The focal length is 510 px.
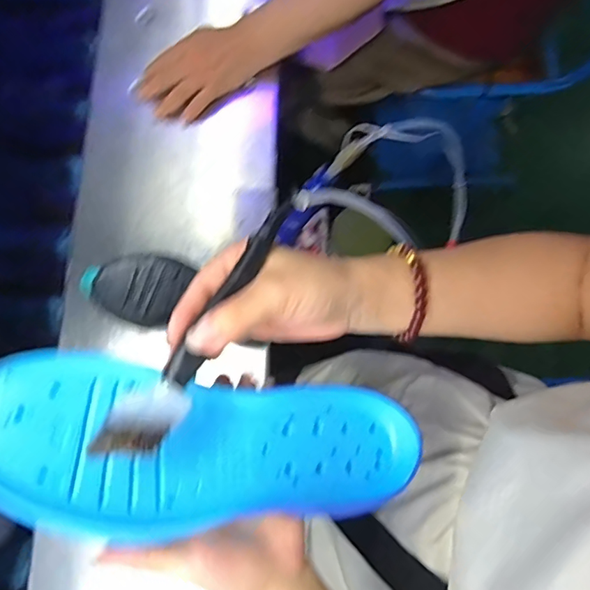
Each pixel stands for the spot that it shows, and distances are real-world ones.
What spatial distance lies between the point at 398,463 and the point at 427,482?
0.09 m

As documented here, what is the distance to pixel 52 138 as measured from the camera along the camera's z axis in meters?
0.73

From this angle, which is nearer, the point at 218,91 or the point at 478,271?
the point at 478,271

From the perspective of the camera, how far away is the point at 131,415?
0.27 metres

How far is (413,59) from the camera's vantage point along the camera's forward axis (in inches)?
32.11

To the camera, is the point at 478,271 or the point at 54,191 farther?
the point at 54,191

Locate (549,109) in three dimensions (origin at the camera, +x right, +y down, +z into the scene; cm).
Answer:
(67.7, -49.3, 134.5)

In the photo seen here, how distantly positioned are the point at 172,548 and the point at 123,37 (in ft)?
2.15

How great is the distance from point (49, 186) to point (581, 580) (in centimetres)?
71.1

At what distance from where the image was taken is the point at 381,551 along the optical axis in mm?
420

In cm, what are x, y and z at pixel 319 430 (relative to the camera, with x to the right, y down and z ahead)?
(1.7, 9.3, 34.8)

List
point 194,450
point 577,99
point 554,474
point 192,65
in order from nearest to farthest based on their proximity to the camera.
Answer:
point 554,474, point 194,450, point 192,65, point 577,99

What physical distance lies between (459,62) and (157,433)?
0.78m

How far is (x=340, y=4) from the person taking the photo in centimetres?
55.6

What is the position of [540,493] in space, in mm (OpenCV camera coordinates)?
(121, 98, 250)

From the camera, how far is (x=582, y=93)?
1.33 m

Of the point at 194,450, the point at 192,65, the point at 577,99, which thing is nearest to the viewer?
the point at 194,450

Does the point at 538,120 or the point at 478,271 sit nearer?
the point at 478,271

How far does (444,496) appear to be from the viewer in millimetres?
404

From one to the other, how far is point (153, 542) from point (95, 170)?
1.594 ft

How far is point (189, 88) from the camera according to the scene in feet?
2.08

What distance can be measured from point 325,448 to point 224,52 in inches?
19.69

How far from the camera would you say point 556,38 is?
83.5cm
